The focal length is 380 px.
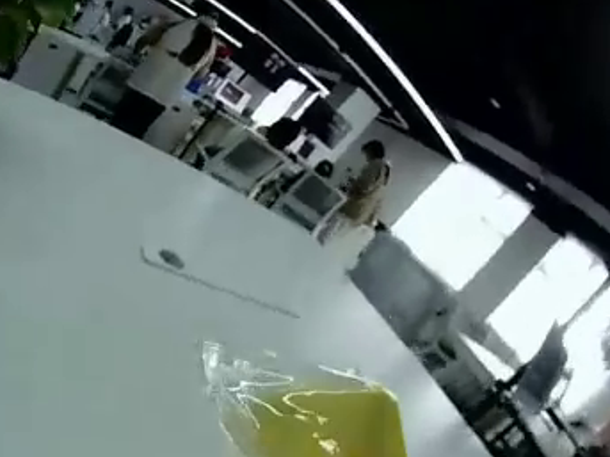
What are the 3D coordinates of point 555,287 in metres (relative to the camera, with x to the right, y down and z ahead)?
(2.918, 0.522, 3.667)

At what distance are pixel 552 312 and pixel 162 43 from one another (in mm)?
4517

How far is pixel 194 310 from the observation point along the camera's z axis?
42.2cm

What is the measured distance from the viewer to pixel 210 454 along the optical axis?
249 mm

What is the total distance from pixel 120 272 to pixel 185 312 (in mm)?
89

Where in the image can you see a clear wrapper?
(324, 443)

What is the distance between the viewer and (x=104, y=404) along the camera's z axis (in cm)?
22.3

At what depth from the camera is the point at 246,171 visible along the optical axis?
100.59 inches

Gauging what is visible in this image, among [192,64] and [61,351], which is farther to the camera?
[192,64]

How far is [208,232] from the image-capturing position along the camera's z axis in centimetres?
68.1

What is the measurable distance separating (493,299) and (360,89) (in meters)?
3.83

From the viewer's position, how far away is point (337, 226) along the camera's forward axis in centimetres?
355.6

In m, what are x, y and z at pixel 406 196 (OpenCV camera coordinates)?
(1.519, -0.524, 5.601)

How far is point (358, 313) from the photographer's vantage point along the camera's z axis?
0.90 meters

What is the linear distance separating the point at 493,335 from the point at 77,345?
449.4cm

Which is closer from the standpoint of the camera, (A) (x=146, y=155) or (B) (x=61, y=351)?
(B) (x=61, y=351)

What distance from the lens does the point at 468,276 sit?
4447mm

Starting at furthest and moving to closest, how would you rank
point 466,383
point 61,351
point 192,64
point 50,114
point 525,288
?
point 525,288 → point 192,64 → point 466,383 → point 50,114 → point 61,351
